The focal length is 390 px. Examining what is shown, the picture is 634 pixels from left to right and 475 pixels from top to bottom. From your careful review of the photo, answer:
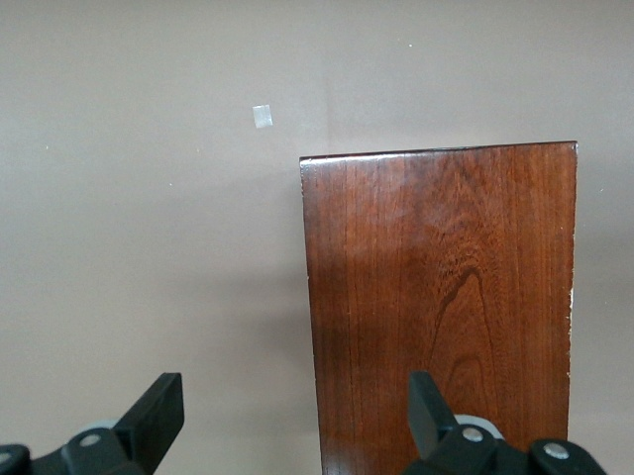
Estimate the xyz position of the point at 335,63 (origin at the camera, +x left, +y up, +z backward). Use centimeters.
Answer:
(-2.1, 25.1, -53.8)

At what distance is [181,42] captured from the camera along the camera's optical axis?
0.53 meters

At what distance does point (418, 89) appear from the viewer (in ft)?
1.78

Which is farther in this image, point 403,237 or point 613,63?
point 613,63

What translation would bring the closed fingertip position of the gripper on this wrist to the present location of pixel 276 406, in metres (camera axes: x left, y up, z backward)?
(0.059, -0.201, -0.448)

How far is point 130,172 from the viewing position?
559 mm

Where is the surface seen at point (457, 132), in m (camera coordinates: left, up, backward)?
(-0.198, 0.159, -0.552)

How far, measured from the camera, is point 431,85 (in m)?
0.54

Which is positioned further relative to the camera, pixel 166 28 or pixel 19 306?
pixel 19 306

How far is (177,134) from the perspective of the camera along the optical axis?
21.68 inches

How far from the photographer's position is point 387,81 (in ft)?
1.78

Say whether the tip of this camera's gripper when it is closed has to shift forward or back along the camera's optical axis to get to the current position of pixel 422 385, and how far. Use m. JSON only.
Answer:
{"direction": "back", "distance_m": 0.029}

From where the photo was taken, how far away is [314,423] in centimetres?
61.6

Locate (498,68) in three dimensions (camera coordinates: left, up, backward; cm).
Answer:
(-25.3, 24.6, -54.0)

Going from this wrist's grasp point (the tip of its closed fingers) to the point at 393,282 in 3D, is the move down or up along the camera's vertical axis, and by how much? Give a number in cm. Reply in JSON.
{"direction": "up", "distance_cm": 2.3}

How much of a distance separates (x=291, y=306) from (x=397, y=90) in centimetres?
35.2

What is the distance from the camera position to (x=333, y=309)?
37.2 cm

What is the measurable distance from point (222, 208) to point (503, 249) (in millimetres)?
382

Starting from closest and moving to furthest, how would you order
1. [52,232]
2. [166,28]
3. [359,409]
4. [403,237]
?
[403,237], [359,409], [166,28], [52,232]

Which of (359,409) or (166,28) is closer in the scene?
(359,409)

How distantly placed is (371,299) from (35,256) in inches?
20.68

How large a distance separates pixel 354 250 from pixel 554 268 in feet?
0.64

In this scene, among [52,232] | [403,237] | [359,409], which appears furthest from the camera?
[52,232]

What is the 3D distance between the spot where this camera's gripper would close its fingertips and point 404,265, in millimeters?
225

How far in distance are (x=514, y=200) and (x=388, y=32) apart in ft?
1.05

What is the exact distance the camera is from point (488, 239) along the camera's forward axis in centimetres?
36.3

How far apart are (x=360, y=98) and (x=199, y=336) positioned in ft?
1.42
